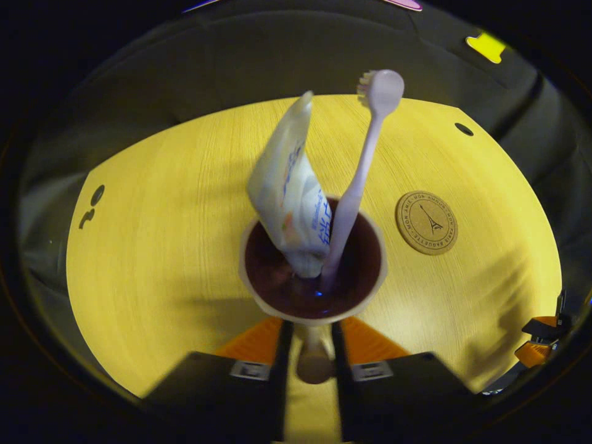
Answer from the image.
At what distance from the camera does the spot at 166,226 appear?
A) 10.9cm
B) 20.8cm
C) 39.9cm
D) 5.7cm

B

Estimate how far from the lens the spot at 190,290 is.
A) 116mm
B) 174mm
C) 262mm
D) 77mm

B

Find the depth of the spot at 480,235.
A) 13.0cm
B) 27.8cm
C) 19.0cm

C

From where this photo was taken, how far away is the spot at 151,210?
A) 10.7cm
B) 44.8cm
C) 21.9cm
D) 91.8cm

C

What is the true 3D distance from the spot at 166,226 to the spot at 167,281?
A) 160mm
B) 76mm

B

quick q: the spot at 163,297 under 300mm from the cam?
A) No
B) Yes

B

